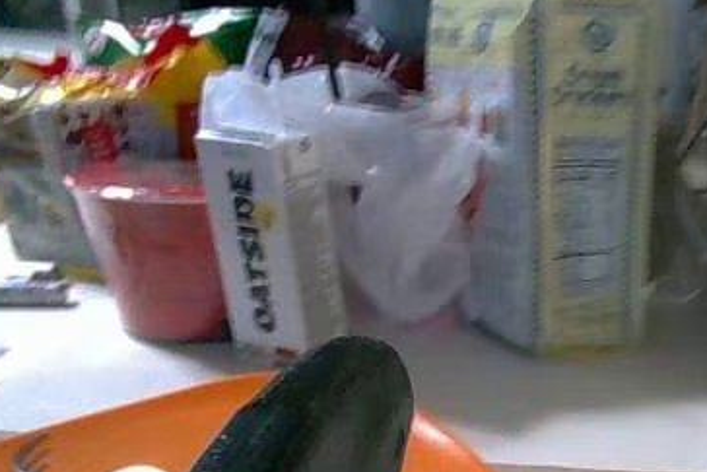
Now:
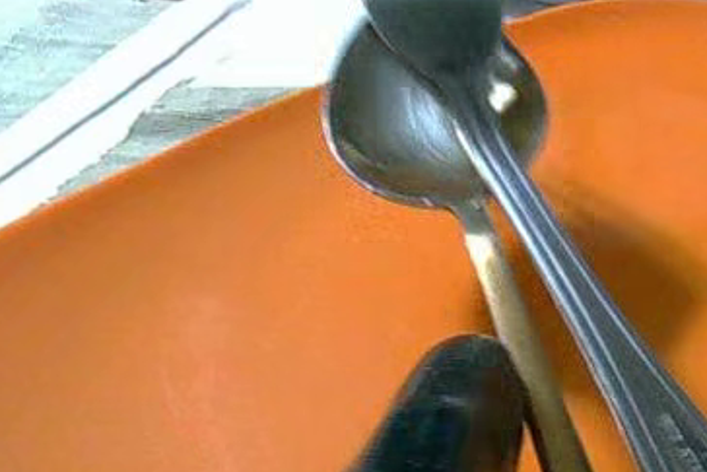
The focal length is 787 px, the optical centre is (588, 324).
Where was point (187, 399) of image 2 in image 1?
out of view
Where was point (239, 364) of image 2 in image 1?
out of view
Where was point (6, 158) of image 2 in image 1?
out of view
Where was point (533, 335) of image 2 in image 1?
out of view
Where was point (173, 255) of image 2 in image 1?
out of view
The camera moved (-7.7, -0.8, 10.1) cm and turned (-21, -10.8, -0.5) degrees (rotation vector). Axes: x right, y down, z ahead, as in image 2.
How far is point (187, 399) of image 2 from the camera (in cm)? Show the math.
Match in image 1: out of view, so can't triangulate
Depth by eye: about 13.4 cm
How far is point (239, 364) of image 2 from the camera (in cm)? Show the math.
Match in image 1: out of view, so can't triangulate
Depth by eye: about 14.0 cm
